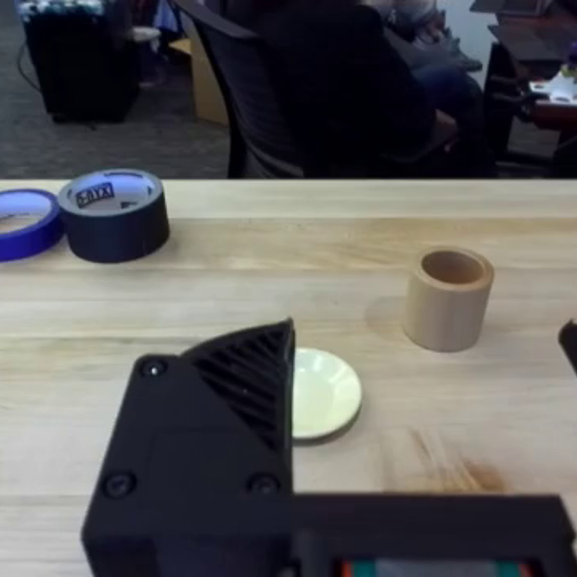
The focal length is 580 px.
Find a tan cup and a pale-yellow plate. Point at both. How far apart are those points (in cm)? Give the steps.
Tan cup: at (447, 300), depth ≈ 40.3 cm
Pale-yellow plate: at (319, 393), depth ≈ 39.1 cm
Gap across the image ≈ 10.9 cm
Depth gap = 40.3 - 39.1 = 1.2 cm
Straight-line distance = sqrt(gap across the image^2 + depth gap^2) = sqrt(10.9^2 + 1.2^2) = 11.0 cm
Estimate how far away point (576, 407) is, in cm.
38.8
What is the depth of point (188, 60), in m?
3.752
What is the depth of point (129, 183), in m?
0.565
